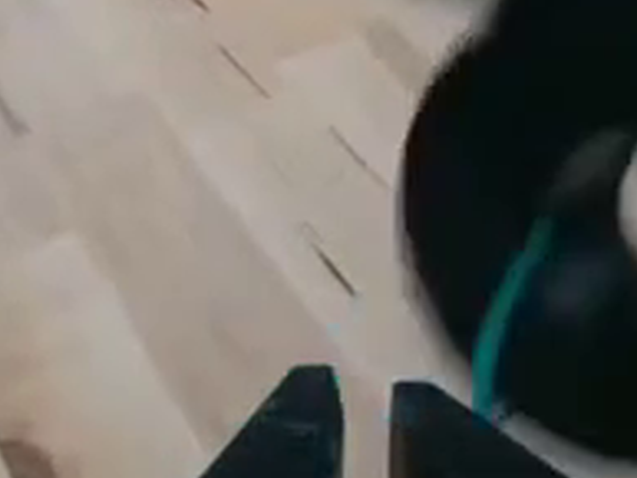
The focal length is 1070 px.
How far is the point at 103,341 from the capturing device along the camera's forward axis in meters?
0.28

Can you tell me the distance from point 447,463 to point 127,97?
0.28m

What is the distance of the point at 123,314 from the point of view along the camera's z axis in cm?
28.9

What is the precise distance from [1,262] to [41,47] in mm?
97

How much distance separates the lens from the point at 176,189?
0.32 m

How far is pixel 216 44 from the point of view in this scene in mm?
364

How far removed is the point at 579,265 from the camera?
153 mm

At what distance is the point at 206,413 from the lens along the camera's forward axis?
268mm

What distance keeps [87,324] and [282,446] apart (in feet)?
0.69

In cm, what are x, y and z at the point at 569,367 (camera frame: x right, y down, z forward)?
(3.6, 1.9, 15.8)

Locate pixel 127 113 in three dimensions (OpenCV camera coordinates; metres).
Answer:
(-0.062, -0.040, 0.342)

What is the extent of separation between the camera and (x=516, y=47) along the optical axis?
5.49 inches

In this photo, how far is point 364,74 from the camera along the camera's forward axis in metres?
0.35

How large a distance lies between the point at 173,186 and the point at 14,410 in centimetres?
8.5

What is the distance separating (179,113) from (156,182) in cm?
3.1

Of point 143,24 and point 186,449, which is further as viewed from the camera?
point 143,24

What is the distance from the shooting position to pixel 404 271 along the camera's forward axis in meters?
0.30

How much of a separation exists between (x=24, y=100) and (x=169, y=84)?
0.05 meters

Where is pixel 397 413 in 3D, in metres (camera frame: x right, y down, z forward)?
(0.007, 0.016, 0.098)
